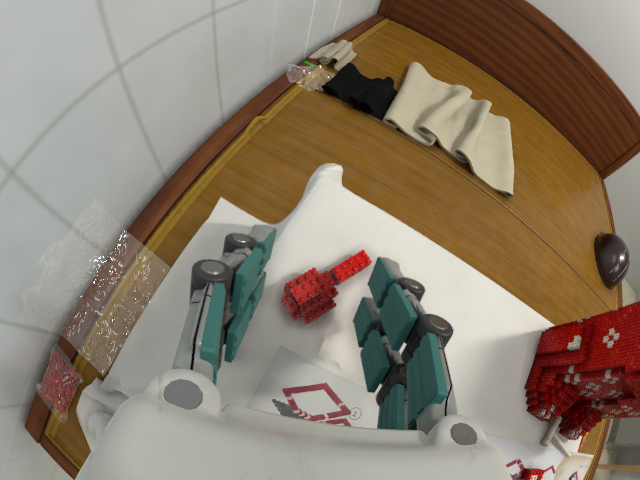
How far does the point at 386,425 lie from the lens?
0.086 m

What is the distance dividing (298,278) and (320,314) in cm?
2.8

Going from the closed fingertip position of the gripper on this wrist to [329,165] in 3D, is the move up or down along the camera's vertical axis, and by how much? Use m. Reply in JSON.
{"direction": "up", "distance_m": 0.106}

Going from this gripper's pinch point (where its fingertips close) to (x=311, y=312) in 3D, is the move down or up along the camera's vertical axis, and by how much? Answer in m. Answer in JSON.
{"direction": "down", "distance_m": 0.019}

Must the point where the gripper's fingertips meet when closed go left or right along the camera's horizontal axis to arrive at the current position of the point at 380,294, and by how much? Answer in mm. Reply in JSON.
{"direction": "right", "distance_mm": 33}

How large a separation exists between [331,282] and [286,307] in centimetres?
3.4

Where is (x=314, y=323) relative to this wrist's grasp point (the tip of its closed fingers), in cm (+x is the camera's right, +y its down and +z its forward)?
(-0.2, 2.9, 3.9)

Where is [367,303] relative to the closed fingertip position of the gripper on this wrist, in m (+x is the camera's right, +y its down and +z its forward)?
(0.030, 0.009, 0.013)

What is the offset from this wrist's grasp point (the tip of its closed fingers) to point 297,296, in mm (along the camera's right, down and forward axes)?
(-12, 6, 22)

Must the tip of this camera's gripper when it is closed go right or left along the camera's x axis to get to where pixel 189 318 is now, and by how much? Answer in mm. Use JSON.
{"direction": "left", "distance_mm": 36}

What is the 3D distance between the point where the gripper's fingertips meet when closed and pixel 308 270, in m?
0.037

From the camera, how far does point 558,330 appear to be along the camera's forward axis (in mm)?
186

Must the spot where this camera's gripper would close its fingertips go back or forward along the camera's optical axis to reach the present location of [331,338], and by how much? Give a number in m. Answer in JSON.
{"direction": "forward", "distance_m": 0.035}

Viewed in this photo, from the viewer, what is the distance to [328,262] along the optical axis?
20.4 centimetres

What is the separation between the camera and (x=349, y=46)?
77.3cm

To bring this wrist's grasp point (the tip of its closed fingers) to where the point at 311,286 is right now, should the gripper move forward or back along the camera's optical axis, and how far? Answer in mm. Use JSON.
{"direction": "forward", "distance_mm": 26}

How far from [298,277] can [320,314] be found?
28mm

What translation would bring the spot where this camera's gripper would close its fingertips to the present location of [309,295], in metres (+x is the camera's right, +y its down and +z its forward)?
(-0.005, 0.005, 0.022)

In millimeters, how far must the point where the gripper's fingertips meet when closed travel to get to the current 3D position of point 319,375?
67

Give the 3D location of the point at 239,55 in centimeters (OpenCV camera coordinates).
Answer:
(-17.2, -39.5, 48.2)
